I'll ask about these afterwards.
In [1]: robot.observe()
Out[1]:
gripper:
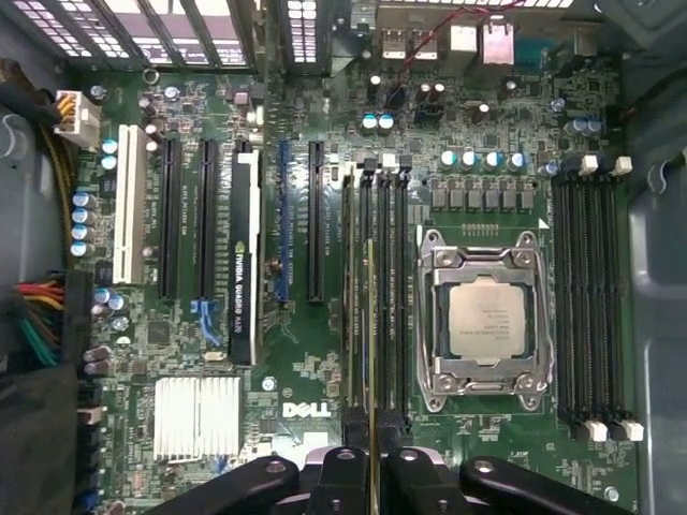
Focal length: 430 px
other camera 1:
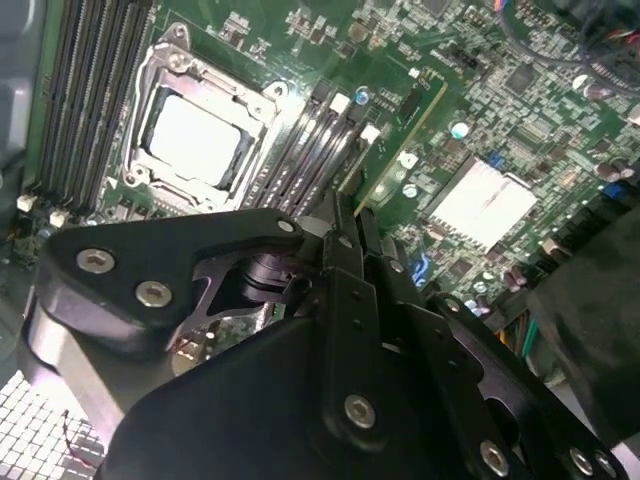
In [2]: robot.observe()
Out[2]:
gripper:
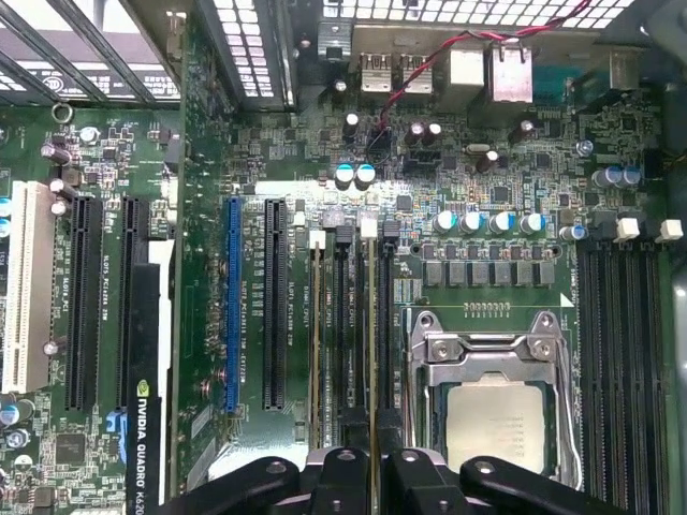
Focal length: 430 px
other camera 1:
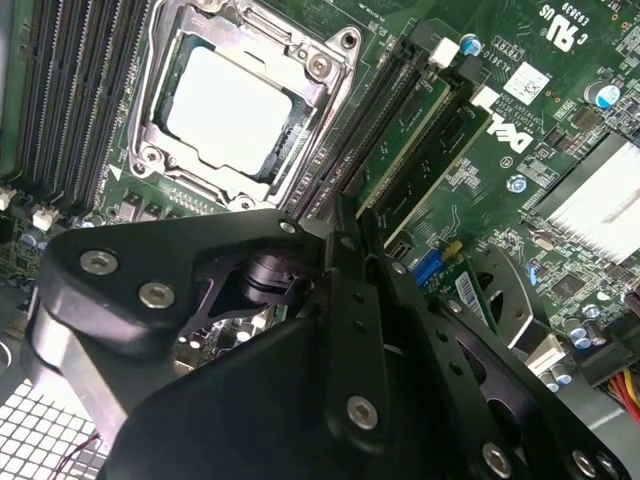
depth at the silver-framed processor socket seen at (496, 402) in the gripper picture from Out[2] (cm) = 18.5
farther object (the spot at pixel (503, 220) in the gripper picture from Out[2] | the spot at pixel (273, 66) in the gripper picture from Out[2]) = spot at pixel (503, 220) in the gripper picture from Out[2]
